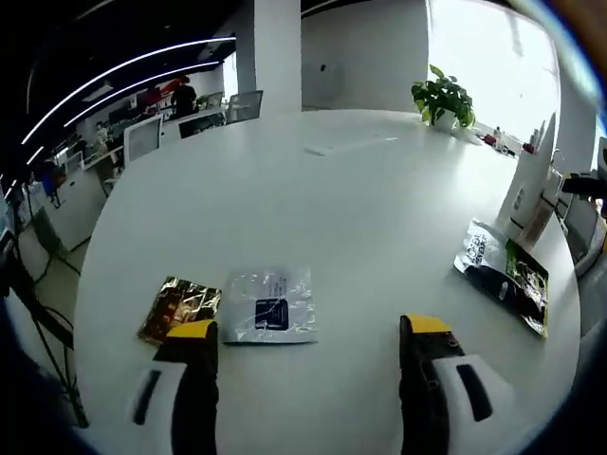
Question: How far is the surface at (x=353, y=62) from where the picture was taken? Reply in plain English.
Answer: The camera is 209.9 cm from the surface at (x=353, y=62).

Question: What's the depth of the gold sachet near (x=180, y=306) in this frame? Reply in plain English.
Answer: Roughly 12.1 cm.

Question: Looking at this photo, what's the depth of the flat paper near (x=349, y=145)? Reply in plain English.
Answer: It's 40.4 cm away.

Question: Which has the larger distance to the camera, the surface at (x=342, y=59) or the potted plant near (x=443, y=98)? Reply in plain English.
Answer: Probably the surface at (x=342, y=59).

